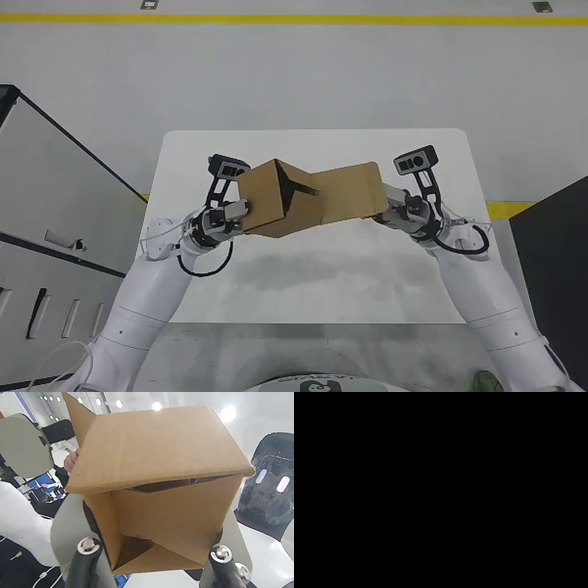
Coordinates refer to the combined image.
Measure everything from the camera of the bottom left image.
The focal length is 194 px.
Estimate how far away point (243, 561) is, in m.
0.093
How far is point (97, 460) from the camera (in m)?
0.087
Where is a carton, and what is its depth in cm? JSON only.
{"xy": [157, 459], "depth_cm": 8.4}
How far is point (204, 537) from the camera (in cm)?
11.4
